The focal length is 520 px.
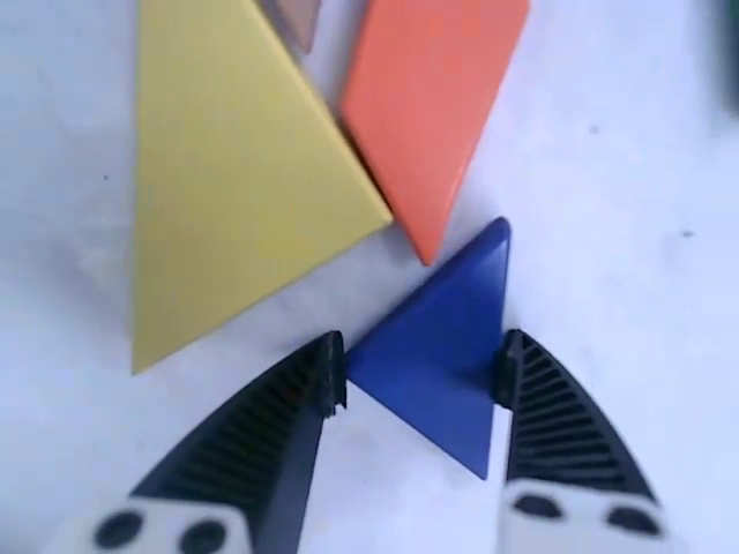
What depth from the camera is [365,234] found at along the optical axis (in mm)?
100

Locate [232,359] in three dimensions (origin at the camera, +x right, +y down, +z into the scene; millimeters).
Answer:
(-32, 22, 130)

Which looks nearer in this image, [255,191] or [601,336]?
[255,191]

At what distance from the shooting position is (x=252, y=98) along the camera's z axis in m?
0.090

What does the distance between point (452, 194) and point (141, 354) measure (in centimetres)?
7.6

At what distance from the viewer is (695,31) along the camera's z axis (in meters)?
0.092

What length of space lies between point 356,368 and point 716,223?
0.082 metres

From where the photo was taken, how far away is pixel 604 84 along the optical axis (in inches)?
3.80

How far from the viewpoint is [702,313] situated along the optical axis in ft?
0.385

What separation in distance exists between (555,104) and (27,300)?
125mm

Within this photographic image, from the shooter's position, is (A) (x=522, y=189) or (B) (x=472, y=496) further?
(B) (x=472, y=496)

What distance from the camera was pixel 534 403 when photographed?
9.9 centimetres

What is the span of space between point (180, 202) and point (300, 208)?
23mm

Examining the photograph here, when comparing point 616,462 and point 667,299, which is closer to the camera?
point 616,462

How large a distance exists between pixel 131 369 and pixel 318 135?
81mm

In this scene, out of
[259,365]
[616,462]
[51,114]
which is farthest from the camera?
[259,365]

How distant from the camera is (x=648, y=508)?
7.5 cm

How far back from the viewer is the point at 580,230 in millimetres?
110

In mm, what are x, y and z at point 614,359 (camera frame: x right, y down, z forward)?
(59, 21, 124)

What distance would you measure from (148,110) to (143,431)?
0.090 meters

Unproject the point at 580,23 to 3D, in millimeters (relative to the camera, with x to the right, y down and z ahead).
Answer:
(38, -43, 92)

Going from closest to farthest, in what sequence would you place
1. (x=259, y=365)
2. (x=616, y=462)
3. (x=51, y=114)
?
(x=616, y=462) < (x=51, y=114) < (x=259, y=365)

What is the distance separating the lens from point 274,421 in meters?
0.099
